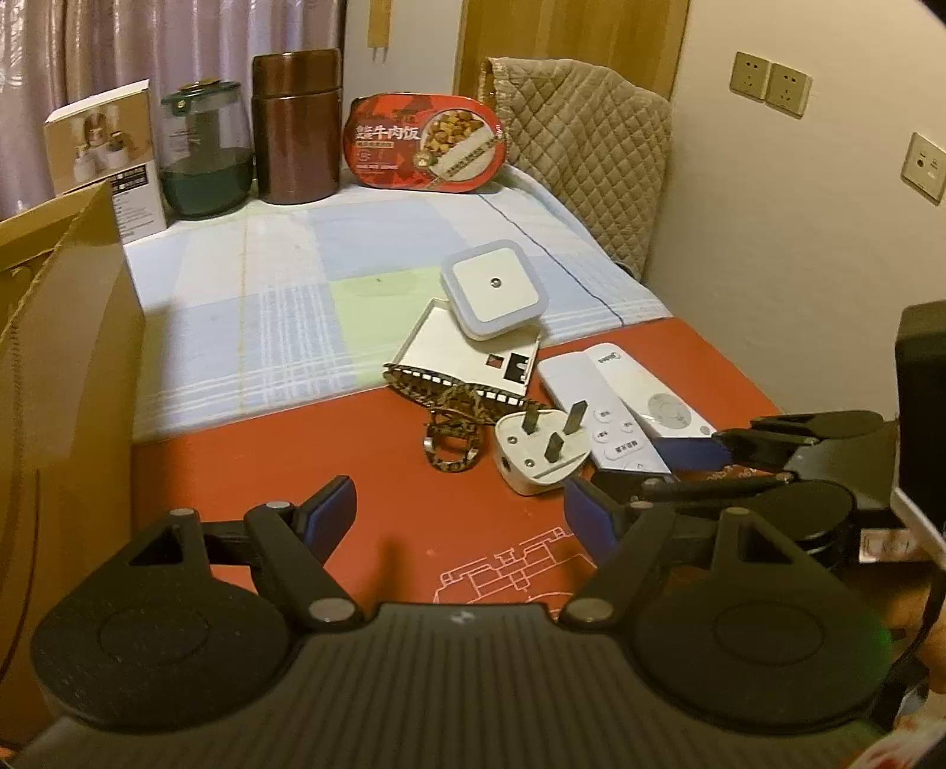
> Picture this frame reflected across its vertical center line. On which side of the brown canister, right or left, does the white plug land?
Left
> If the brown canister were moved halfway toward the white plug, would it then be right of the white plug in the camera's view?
No
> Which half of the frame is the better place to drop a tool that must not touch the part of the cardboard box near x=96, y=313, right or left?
Right
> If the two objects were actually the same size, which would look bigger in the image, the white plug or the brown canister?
The white plug
